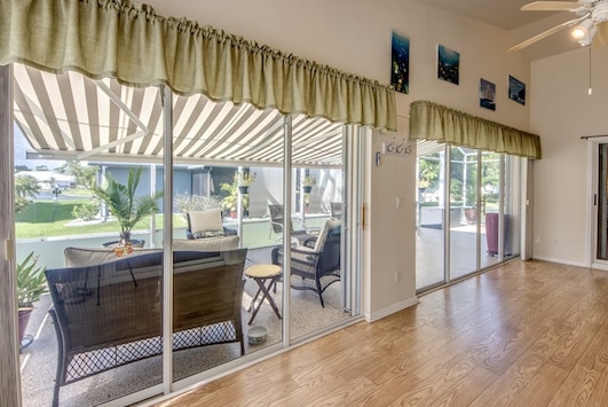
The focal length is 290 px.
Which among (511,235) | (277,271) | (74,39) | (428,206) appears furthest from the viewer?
(511,235)

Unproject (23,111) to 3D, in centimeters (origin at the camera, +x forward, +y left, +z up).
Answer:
(166, 159, 52)

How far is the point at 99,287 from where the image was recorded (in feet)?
6.40

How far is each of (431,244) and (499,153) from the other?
6.11 feet

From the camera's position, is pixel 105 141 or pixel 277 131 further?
pixel 277 131

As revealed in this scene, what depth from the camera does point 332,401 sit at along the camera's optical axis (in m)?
2.02

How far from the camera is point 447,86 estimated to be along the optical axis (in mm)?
3706

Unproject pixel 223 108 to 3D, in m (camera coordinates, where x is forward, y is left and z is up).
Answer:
(2.28, 0.63, 0.76)

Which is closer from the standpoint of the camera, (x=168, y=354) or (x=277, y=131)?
(x=168, y=354)

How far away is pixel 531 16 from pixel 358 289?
4.45m

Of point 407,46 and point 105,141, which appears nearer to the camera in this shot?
point 105,141

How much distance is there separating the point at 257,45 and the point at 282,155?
35.2 inches

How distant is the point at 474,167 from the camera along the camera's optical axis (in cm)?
472

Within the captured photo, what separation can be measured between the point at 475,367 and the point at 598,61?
5.69 m

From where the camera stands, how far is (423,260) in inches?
179

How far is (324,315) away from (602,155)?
555cm

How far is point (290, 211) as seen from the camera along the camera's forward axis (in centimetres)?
264

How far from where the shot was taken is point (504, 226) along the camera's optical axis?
5.42 m

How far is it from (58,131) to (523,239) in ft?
22.6

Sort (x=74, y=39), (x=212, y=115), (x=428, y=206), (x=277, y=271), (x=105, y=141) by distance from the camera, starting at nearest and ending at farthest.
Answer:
1. (x=74, y=39)
2. (x=105, y=141)
3. (x=212, y=115)
4. (x=277, y=271)
5. (x=428, y=206)

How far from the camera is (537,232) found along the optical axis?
5.59 metres

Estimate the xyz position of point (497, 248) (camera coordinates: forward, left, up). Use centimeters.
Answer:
(536, -361, -82)

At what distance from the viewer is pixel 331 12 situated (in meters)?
2.65
